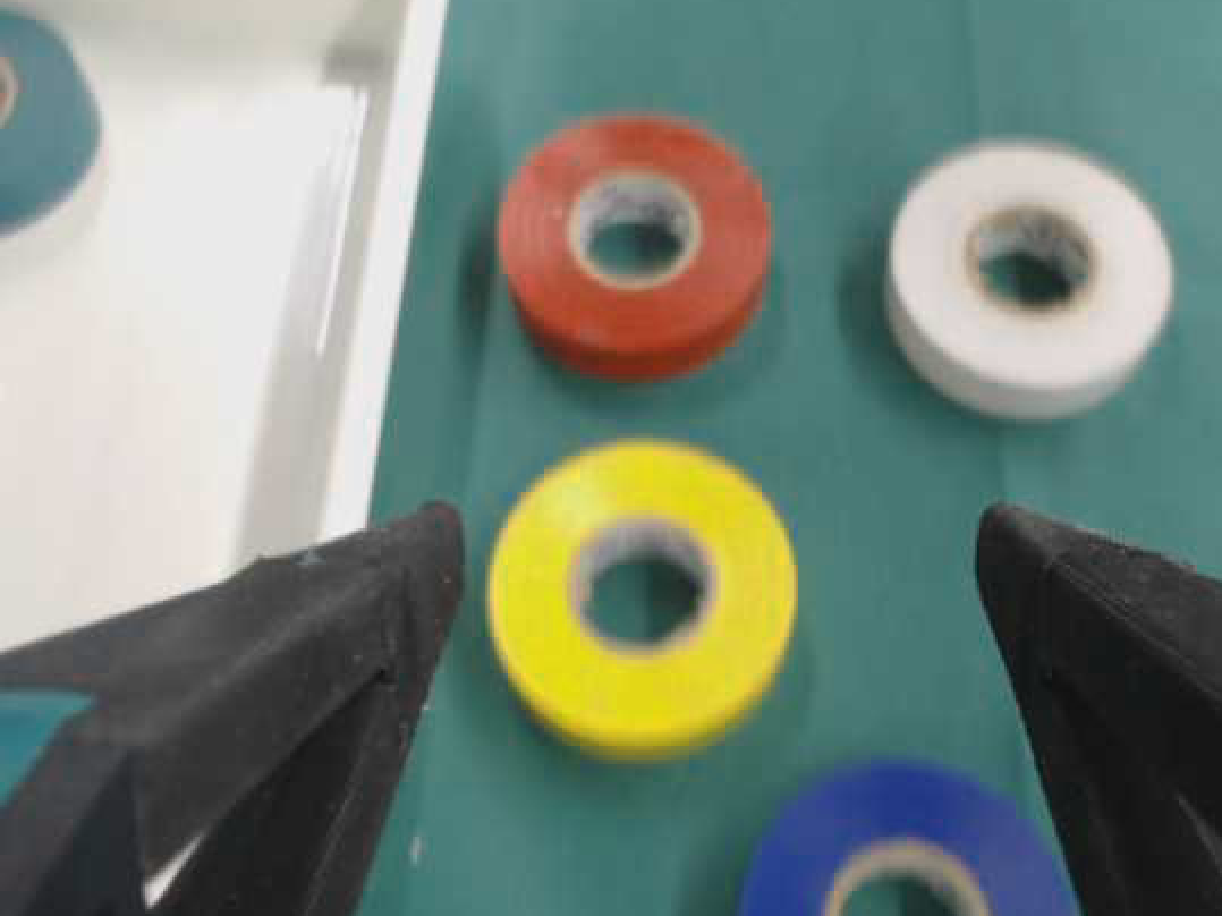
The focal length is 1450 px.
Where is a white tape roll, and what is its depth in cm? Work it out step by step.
Location: (1021, 357)
Opposite edges: (887, 281), (1170, 281)
Size in pixels = 1170 − 887 = 283 px
True size ≈ 7.6 cm
Depth = focal length × true size / size in pixels = 1450 × 7.6 / 283 = 38.9 cm
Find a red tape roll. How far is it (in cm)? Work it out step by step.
Location: (626, 168)
Opposite edges: (499, 248), (769, 248)
Size in pixels = 769 − 499 = 270 px
True size ≈ 7.2 cm
Depth = focal length × true size / size in pixels = 1450 × 7.2 / 270 = 38.7 cm
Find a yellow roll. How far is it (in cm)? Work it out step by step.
Location: (631, 497)
Opposite edges: (641, 440), (641, 758)
Size in pixels = 758 − 440 = 318 px
True size ≈ 7.9 cm
Depth = focal length × true size / size in pixels = 1450 × 7.9 / 318 = 36.0 cm
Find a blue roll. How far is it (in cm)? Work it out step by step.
Location: (48, 105)
Opposite edges: (49, 28), (49, 209)
Size in pixels = 209 − 28 = 181 px
True size ≈ 5.2 cm
Depth = focal length × true size / size in pixels = 1450 × 5.2 / 181 = 41.7 cm
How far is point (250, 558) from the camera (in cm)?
36.4
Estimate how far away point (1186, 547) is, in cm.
37.6
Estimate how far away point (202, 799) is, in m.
0.102
